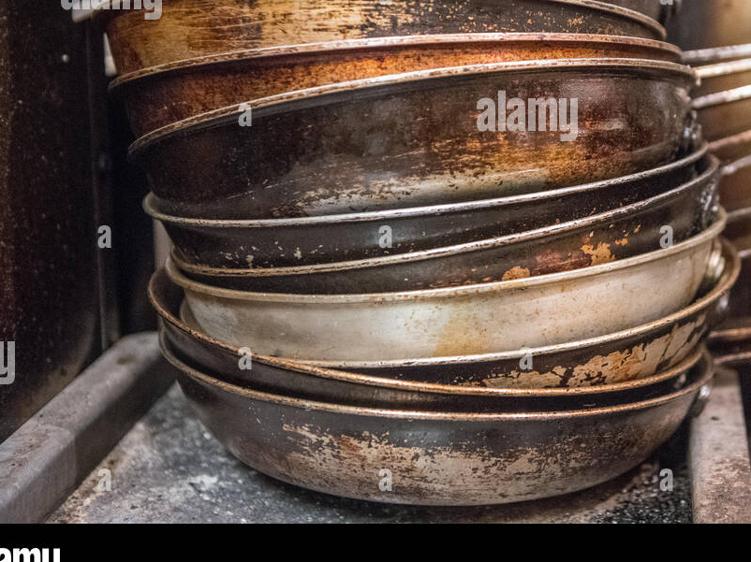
> How far apart, point to point, are the stack of frying pans at (428, 125) and the scorched copper-colored pan at (405, 223)?
[A] 5 centimetres
[B] 3 centimetres
[C] 2 centimetres
A
> Along the viewing direction, how far away is the discolored stainless steel pan at (483, 367)?
[A] 147 centimetres
[B] 85 centimetres
[C] 253 centimetres
[D] 49 centimetres
D
> How far is the point at (257, 131) from where the picture was taken?
[A] 79 centimetres
[B] 206 centimetres
[C] 49 centimetres
[D] 128 centimetres
C
> How much is the distance from the discolored stainless steel pan at (483, 367) to the point at (579, 309)?
[A] 12 centimetres
[B] 5 centimetres
B
> Depth estimate for the scorched copper-colored pan at (405, 223), please.
[A] 49 centimetres
[B] 101 centimetres
[C] 24 centimetres
[D] 207 centimetres
A
